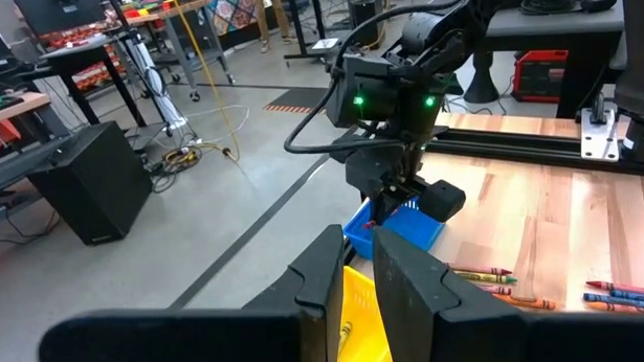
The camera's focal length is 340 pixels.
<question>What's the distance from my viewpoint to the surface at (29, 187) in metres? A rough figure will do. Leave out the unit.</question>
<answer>2.4</answer>
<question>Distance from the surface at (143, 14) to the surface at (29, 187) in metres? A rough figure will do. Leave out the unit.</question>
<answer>2.0</answer>
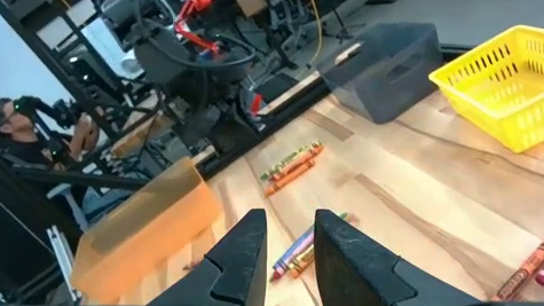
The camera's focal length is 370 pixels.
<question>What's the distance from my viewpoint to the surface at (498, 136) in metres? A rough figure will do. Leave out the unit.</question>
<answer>0.4</answer>
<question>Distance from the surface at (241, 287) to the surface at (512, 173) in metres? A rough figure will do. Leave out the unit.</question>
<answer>0.4</answer>
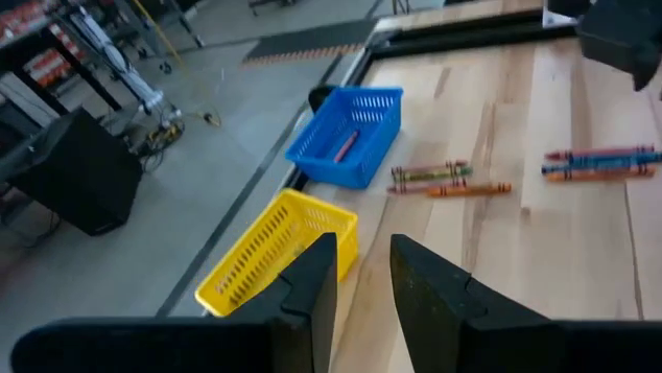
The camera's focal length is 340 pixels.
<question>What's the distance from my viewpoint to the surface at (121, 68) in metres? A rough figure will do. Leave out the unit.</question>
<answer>2.9</answer>
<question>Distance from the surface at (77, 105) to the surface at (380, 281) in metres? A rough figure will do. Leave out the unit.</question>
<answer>4.6</answer>
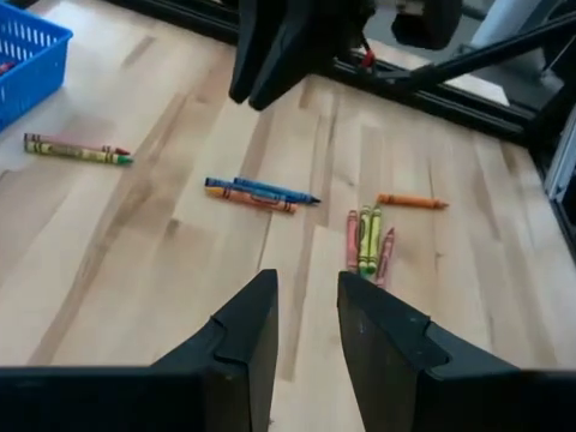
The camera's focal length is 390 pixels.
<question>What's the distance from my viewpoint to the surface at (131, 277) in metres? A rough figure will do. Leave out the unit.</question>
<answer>0.3</answer>
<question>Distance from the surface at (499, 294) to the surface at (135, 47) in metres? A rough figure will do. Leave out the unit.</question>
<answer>0.5</answer>
